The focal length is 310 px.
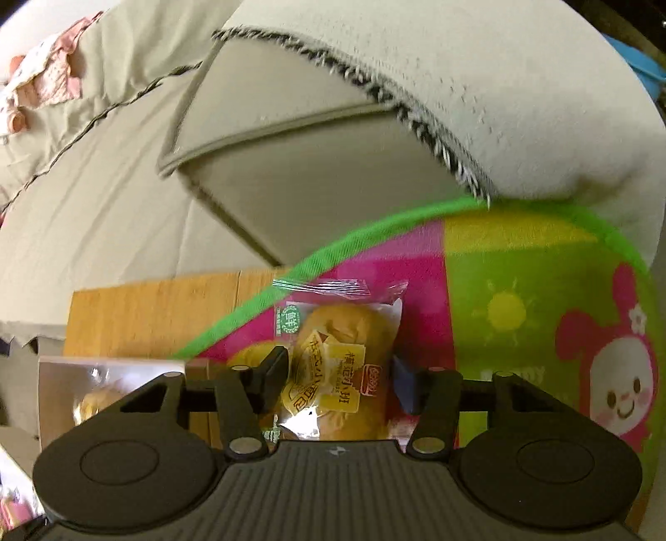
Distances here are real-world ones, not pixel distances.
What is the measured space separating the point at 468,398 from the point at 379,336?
64 mm

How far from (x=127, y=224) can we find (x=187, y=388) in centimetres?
41.6

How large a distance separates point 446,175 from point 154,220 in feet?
1.242

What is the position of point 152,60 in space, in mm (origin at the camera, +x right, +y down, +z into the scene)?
(-442, -527, 485)

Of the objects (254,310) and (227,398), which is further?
(254,310)

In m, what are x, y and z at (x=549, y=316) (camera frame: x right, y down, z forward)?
(0.116, 0.018, 0.143)

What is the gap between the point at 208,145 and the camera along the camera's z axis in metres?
0.108

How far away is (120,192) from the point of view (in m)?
0.409

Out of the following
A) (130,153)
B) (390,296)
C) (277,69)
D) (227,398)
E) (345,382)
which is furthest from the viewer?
(130,153)

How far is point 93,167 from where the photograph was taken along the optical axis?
48.3cm

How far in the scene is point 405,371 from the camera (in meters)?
0.103

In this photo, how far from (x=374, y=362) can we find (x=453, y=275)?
0.225 feet

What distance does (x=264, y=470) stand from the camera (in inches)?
1.93

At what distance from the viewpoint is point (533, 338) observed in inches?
5.65

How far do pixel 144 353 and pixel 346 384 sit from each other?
18.7 centimetres

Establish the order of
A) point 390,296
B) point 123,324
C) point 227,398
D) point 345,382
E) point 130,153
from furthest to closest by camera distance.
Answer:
point 130,153, point 123,324, point 390,296, point 345,382, point 227,398

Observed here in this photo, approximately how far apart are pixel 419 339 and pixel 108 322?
28.6 centimetres

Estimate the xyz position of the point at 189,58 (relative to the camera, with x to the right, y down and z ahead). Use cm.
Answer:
(-33.9, -51.0, 49.7)

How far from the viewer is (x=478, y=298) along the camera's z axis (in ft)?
0.520

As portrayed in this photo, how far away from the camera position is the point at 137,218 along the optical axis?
1.214 ft

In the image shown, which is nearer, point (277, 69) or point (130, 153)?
point (277, 69)

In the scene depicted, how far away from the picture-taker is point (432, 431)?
6.2cm
